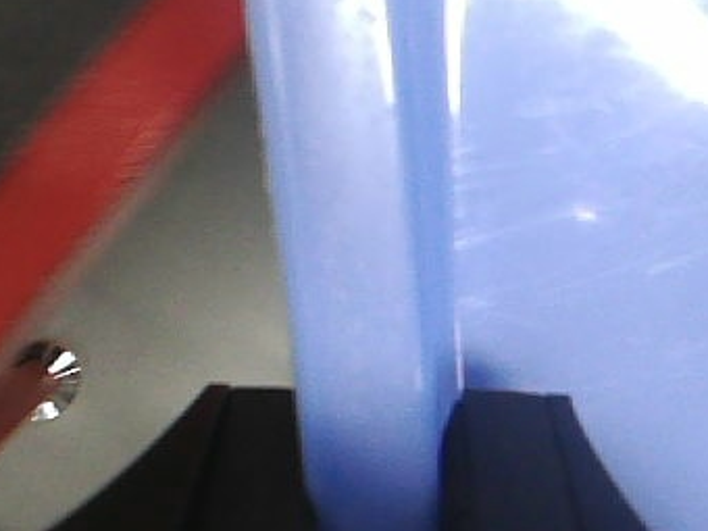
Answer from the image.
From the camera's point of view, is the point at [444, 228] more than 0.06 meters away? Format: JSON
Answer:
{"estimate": true}
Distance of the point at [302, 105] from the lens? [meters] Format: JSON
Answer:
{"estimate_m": 0.097}
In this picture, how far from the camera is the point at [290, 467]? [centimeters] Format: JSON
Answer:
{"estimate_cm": 9.9}
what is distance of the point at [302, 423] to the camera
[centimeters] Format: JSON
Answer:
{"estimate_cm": 10.1}
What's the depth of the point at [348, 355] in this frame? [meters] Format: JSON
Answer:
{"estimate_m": 0.101}
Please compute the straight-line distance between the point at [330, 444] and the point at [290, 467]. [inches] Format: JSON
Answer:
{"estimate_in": 0.2}
